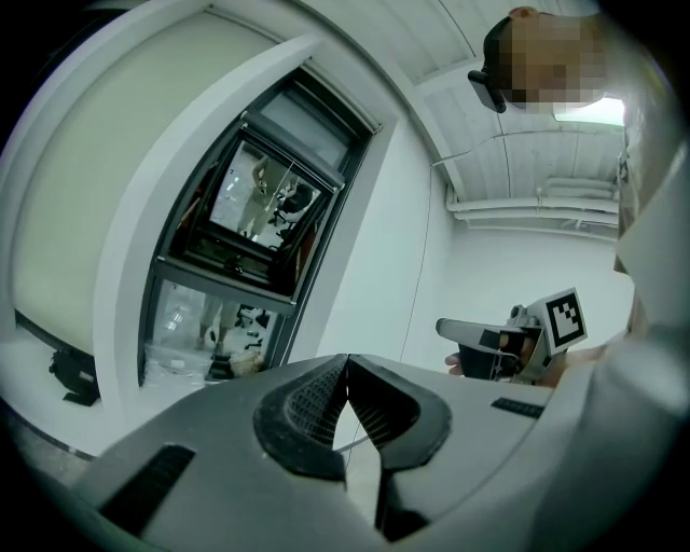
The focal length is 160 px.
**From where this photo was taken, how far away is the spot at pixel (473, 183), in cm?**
150.8

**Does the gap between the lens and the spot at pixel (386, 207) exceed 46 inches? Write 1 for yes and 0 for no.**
0

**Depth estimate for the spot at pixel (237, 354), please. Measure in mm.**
932

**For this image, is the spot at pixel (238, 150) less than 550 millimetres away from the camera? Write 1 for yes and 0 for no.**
0

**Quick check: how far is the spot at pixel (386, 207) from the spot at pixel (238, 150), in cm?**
107.5

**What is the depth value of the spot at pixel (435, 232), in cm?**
146.0

